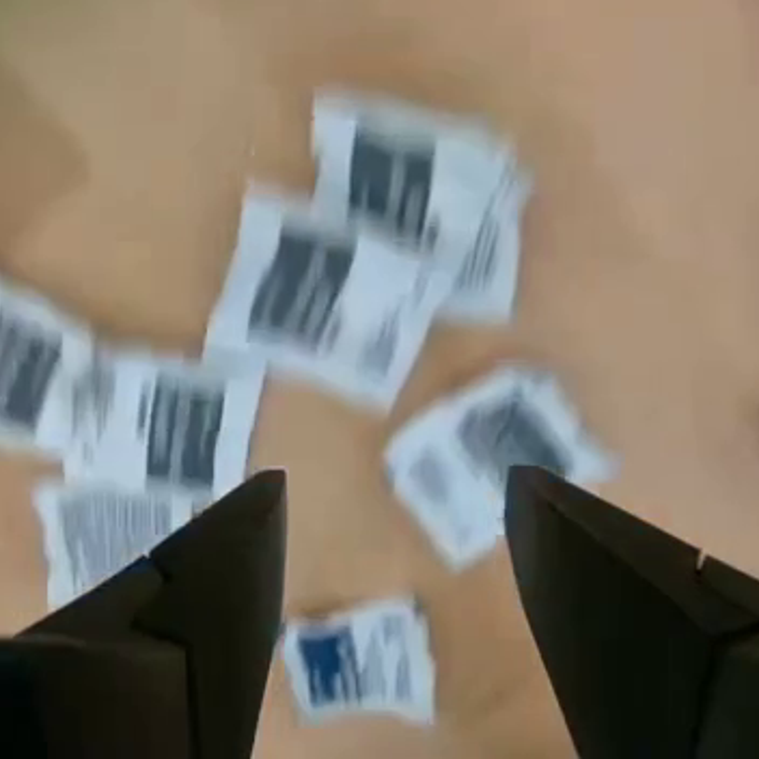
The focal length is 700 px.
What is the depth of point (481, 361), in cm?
19.1
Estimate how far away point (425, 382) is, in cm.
19.4
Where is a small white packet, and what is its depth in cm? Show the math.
Position in the image: (507, 423)
Opposite edges: (409, 510), (574, 408)
Apparent size = sqrt((574 - 409)**2 + (510 - 408)**2) = 194 px
Actual size ~ 5.5 cm
Depth = focal length * actual size / apparent size = 700 * 5.5 / 194 = 19.8 cm
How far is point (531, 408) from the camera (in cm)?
19.4
